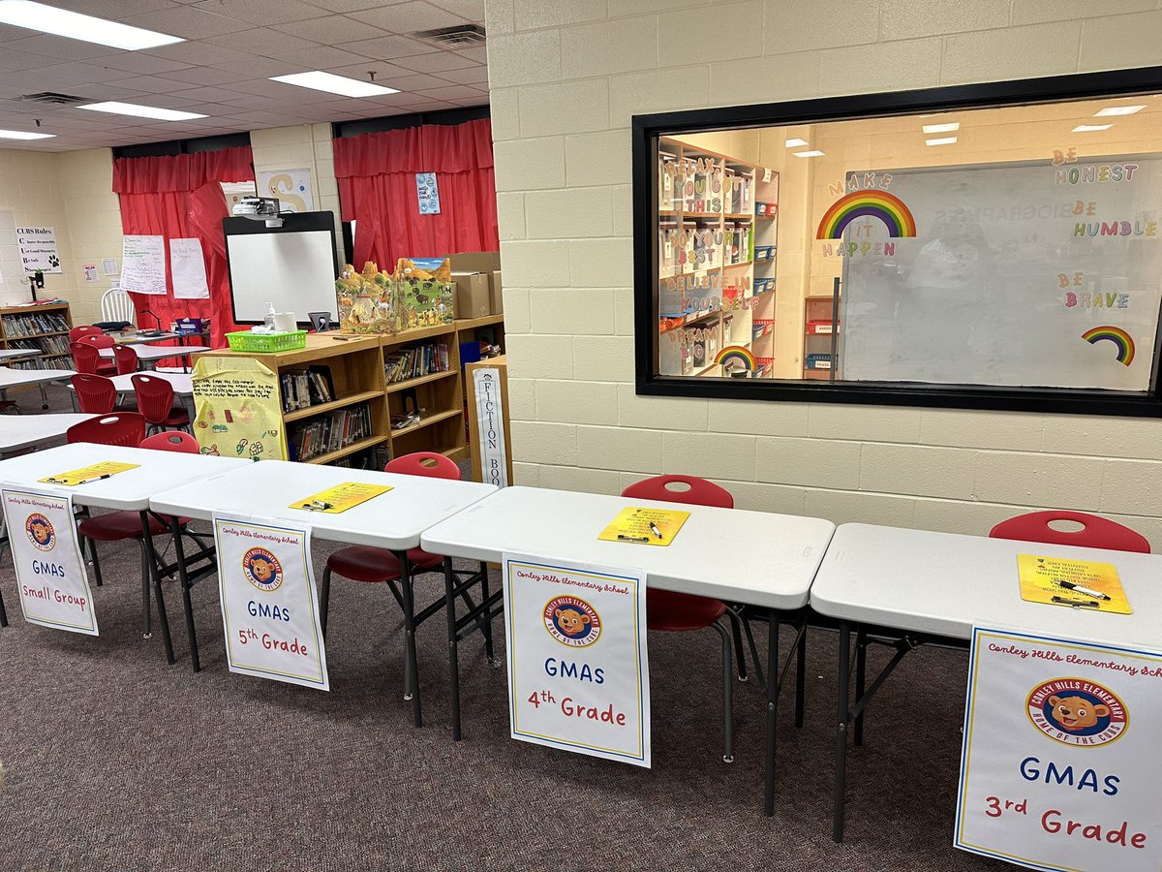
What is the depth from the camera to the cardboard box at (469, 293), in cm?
589.1
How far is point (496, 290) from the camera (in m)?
6.27
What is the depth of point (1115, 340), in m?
2.68
